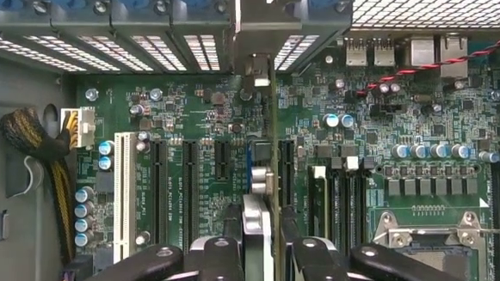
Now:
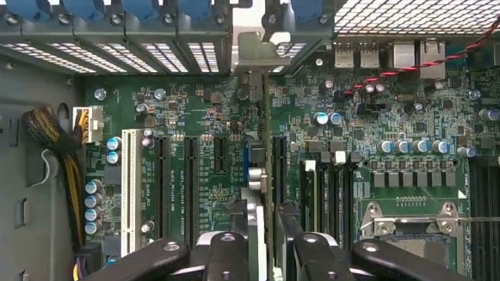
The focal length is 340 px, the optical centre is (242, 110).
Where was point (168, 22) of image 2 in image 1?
[160, 11]
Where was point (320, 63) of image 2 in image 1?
[330, 60]
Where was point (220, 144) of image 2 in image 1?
[222, 149]
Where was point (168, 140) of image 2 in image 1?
[165, 144]
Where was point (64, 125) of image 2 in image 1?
[51, 128]
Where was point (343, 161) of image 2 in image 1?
[356, 167]
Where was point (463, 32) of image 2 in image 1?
[488, 25]
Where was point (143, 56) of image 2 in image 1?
[135, 52]
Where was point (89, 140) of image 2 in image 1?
[79, 144]
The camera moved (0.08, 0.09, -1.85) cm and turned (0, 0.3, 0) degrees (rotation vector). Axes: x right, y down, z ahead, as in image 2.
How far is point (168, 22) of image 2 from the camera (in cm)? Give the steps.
In image 1: (160, 11)
Lens distortion: small
Without the rotation = (160, 11) rotated by (0, -0.3, 0) degrees = (158, 11)
Parallax in y = 11 - 22 = -11 px
Pixels from centre = 11 - 110 = -99 px
Depth = (focal length · move down - pixels from centre · move ahead) / parallax = (340 · 0.09 - (-99) · (-1.85)) / (-11) = (30.6 - 183.15) / (-11) = -152.55 / (-11) = 13.9 cm
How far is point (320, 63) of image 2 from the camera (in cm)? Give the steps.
In image 1: (330, 60)
Lens distortion: small
Without the rotation = (330, 60) rotated by (0, -0.3, 0) degrees = (328, 60)
Parallax in x = 328 - 320 = 8 px, too small to triangulate
Depth ≈ 23.4 cm
